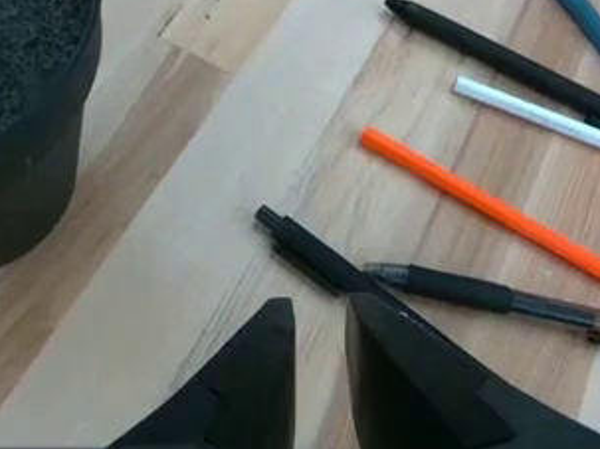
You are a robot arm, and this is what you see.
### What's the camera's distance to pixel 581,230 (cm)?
approximately 27.2 centimetres

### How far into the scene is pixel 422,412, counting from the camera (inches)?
approximately 2.8 inches

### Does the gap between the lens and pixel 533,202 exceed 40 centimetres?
no

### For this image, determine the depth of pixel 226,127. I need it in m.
approximately 0.262 metres

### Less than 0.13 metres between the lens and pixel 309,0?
no

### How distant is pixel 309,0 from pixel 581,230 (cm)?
approximately 15.6 centimetres

